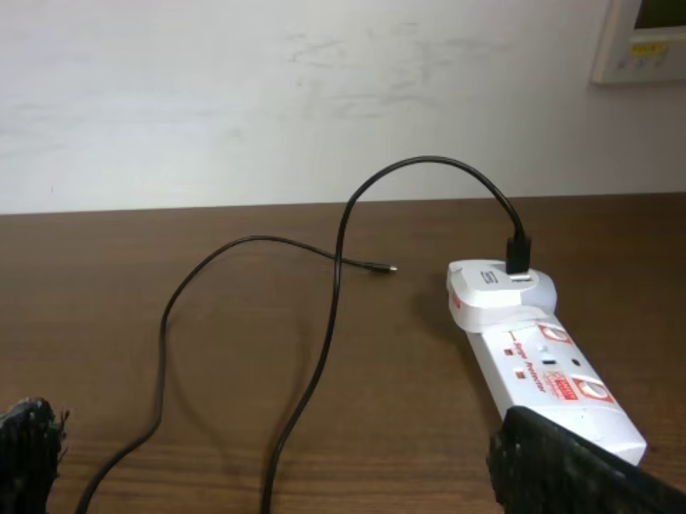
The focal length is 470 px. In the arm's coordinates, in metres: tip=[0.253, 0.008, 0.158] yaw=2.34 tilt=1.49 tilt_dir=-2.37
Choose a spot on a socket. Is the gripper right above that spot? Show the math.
Socket: pixel (550, 373)
Spot straight below the gripper: below the picture
Error right in the picture ≈ 0.166 m
Error up in the picture ≈ 0.160 m
Picture right, in the arm's axes = (cos(yaw), sin(yaw)) = (cos(2.34), sin(2.34)) = (-0.696, 0.718)
Picture up, in the arm's axes = (-sin(yaw), cos(yaw)) = (-0.718, -0.696)
Move = error right × picture right + error up × picture up = 0.166 × (-0.696, 0.718) + 0.160 × (-0.718, -0.696) = (-0.230, 0.008) m
Goal = tip + move = (0.253, 0.008) + (-0.230, 0.008) = (0.023, 0.016) m
Length of the move = √((-0.230)² + 0.008²) = 0.230 m
Lined up (within 0.02 m)? 0.230 ≥ 0.02, so no
